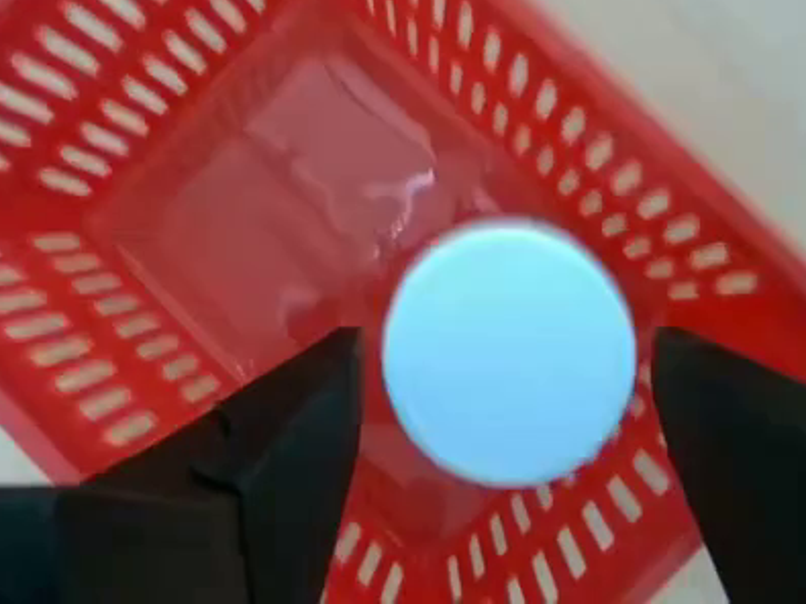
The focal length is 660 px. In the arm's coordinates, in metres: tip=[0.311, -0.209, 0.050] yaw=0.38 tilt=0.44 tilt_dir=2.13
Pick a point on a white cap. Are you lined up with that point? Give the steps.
White cap: pixel (509, 325)
Spot straight below the gripper: (504, 351)
Error right in the picture ≈ 0.000 m
Error up in the picture ≈ 0.006 m
Picture right, in the arm's axes = (cos(yaw), sin(yaw)) = (cos(0.38), sin(0.38)) = (0.929, 0.371)
Picture up, in the arm's axes = (-sin(yaw), cos(yaw)) = (-0.371, 0.929)
Move = error right · picture right + error up · picture up = 0.000 · (0.929, 0.371) + 0.006 · (-0.371, 0.929) = (-0.002, 0.006) m
Target = tip + move = (0.311, -0.209) + (-0.002, 0.006) = (0.309, -0.203) m
Distance to move = √((-0.002)² + 0.006²) = 0.006 m
Lined up (within 0.02 m)? 0.006 < 0.02, so yes
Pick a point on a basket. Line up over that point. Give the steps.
Basket: pixel (256, 86)
Spot straight below the gripper: (504, 351)
Error right in the picture ≈ -0.061 m
Error up in the picture ≈ 0.061 m
Picture right, in the arm's axes = (cos(yaw), sin(yaw)) = (cos(0.38), sin(0.38)) = (0.929, 0.371)
Picture up, in the arm's axes = (-sin(yaw), cos(yaw)) = (-0.371, 0.929)
Move = error right · picture right + error up · picture up = -0.061 · (0.929, 0.371) + 0.061 · (-0.371, 0.929) = (-0.079, 0.034) m
Target = tip + move = (0.311, -0.209) + (-0.079, 0.034) = (0.232, -0.175) m
Distance to move = √((-0.079)² + 0.034²) = 0.086 m
Already lined up (within 0.02 m)? 0.086 ≥ 0.02, so no
